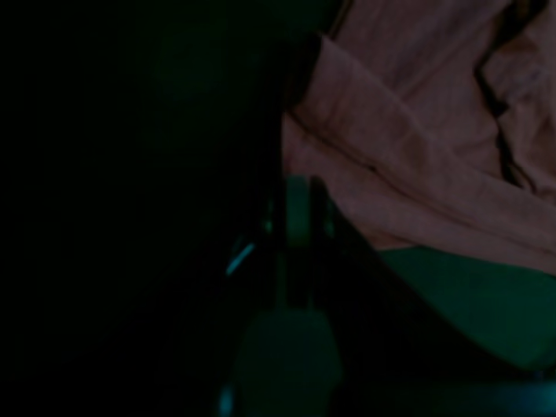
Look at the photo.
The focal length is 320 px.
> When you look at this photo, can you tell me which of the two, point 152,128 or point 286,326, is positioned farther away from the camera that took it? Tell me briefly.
Looks like point 286,326.
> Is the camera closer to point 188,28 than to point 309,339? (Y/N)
Y.
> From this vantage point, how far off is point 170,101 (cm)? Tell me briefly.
The camera is 11.0 centimeters from point 170,101.
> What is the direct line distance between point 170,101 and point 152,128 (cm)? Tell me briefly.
Somewhere around 1.1 centimeters.
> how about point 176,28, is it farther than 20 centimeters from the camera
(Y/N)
N.
